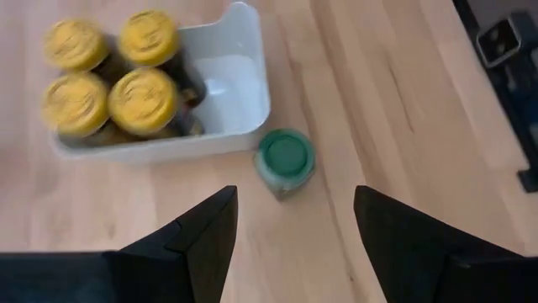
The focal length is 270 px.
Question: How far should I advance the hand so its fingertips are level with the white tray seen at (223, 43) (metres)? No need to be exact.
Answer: Roughly 0.25m.

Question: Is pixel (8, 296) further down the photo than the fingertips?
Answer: Yes.

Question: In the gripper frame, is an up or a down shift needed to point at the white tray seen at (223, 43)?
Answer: Up.

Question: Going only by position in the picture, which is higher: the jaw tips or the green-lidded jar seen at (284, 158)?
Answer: The green-lidded jar seen at (284, 158).

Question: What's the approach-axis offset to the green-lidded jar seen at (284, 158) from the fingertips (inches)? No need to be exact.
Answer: Roughly 4in.

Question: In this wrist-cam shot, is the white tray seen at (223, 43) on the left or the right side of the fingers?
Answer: Left.

